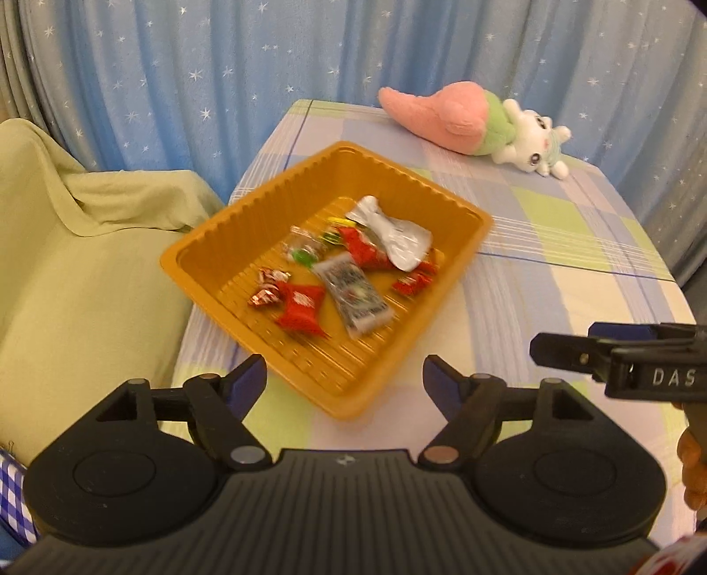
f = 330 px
range to pixel <576, 379>: 287 mm.
pixel <367, 256>-to-pixel <199, 17> depth gap: 180 mm.
nearest to cam (pixel <238, 51>|pixel <288, 368>): Pixel <288, 368>.
